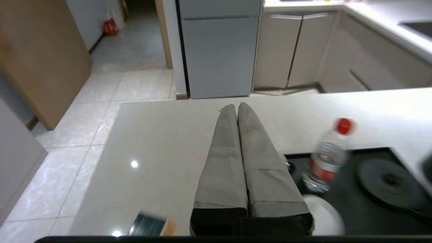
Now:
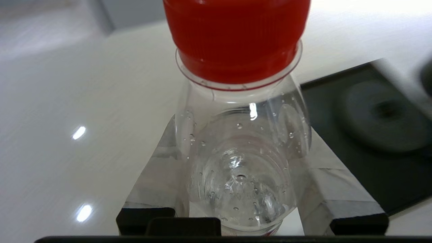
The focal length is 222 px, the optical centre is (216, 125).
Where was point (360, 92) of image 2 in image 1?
[375, 164]
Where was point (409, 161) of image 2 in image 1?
[405, 217]
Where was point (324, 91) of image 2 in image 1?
[350, 158]
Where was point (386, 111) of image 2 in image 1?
[393, 180]
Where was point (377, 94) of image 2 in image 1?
[388, 168]
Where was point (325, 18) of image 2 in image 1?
[360, 111]
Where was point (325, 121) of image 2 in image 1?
[347, 177]
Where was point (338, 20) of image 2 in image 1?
[370, 114]
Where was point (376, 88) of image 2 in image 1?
[388, 164]
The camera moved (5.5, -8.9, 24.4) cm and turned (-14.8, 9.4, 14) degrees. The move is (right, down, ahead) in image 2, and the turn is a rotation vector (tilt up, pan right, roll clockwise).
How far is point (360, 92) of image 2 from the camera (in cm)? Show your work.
Match in image 1: (375, 164)
Lens distortion: small
With the camera's turn undone = (375, 164) rotated by (14.8, -9.4, -14) degrees = (324, 74)
Disparity in x = 324 - 360 = -36 px
Pixels from centre = 324 - 216 = 108 px
Depth = (focal length × move right - pixels from centre × move ahead) / disparity = (222 × 5.5 - 108 × 24.4) / (-36) = (1221 - 2635.2) / (-36) = -1414.2 / (-36) = 39.3 cm
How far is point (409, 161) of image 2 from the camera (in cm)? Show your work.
Match in image 1: (405, 217)
Lens distortion: small
With the camera's turn undone = (405, 217) rotated by (14.8, -9.4, -14) degrees = (351, 113)
Disparity in x = 351 - 409 = -58 px
Pixels from centre = 351 - 216 = 135 px
Depth = (focal length × move right - pixels from centre × move ahead) / disparity = (222 × 5.5 - 135 × 24.4) / (-58) = (1221 - 3294) / (-58) = -2073 / (-58) = 35.7 cm
